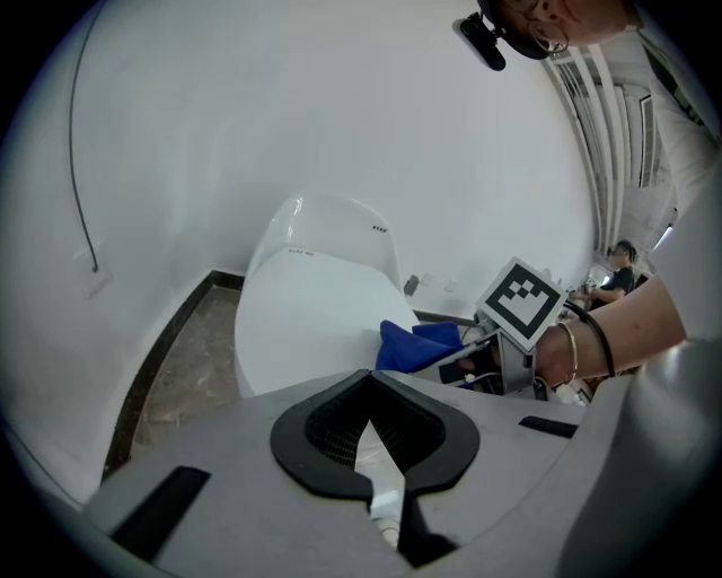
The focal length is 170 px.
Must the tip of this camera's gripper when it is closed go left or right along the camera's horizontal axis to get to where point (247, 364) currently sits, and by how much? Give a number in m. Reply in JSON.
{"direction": "left", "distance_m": 0.148}

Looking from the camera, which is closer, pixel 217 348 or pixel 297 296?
pixel 297 296

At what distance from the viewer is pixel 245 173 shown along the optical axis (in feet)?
1.822

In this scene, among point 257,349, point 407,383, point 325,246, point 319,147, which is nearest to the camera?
point 407,383

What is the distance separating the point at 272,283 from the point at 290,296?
0.045 meters

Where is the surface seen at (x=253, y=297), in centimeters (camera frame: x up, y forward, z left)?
(-1.5, 25.0, 18.1)

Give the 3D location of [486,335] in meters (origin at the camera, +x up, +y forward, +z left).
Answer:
(-0.044, 0.136, -0.114)

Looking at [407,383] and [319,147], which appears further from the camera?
[319,147]

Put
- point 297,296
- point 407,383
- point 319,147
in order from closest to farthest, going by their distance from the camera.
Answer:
1. point 407,383
2. point 297,296
3. point 319,147

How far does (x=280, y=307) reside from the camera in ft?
0.849

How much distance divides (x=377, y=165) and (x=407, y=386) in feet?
2.777

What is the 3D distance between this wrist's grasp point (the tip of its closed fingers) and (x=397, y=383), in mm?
23

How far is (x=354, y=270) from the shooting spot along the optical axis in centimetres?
45.7

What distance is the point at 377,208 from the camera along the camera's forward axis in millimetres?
781

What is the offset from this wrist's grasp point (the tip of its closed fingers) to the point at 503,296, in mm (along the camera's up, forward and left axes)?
(46, 22, -121)

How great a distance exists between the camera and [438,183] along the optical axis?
0.769 meters

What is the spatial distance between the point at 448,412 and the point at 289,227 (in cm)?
47.3

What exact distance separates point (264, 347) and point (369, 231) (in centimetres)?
43.7

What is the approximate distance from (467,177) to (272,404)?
116.6 cm

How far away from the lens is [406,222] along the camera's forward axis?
0.856 meters

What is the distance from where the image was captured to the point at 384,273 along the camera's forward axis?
1.778ft

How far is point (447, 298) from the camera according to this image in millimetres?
1235

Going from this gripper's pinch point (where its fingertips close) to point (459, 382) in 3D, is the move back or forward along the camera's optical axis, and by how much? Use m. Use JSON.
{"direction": "forward", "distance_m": 0.035}

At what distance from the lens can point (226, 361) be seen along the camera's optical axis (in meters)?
0.500

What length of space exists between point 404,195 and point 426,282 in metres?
0.581

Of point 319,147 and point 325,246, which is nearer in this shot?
point 325,246

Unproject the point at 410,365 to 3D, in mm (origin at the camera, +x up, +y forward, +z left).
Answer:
(-83, 171, -50)
